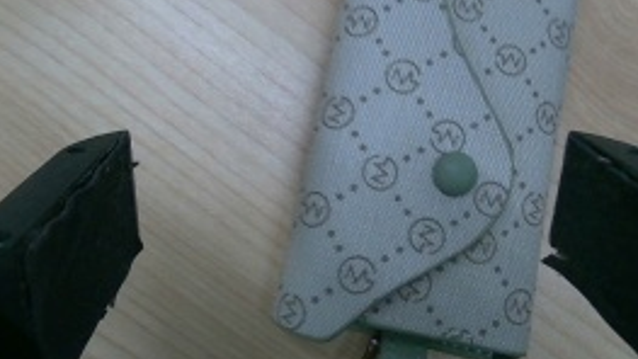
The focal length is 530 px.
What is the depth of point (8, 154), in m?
0.141
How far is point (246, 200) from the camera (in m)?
0.144
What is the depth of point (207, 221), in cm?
14.3
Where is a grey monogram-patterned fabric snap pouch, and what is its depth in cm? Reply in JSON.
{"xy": [413, 251], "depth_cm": 12.0}
